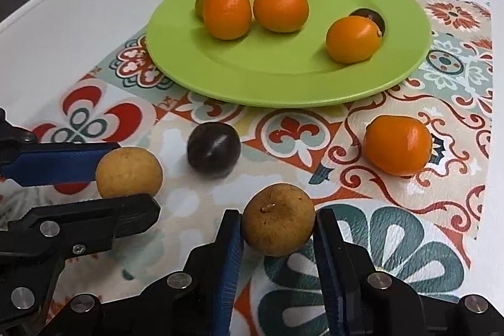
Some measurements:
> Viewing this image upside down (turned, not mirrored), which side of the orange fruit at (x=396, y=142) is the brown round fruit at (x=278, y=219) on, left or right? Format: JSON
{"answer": "right"}
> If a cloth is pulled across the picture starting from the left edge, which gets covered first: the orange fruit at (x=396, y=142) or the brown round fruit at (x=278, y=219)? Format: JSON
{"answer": "the brown round fruit"}
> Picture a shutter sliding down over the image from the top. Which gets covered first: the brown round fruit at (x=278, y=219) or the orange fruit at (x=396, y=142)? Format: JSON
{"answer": "the orange fruit"}
